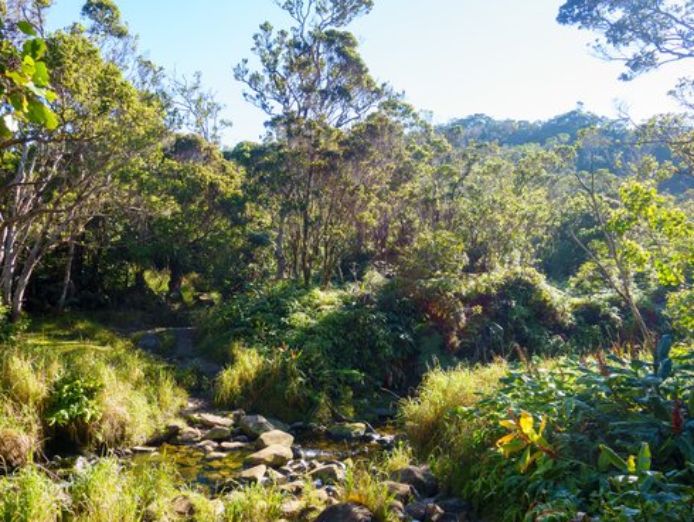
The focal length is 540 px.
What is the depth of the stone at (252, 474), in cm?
660.9
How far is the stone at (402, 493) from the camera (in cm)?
543.6
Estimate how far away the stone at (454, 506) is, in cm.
524.4
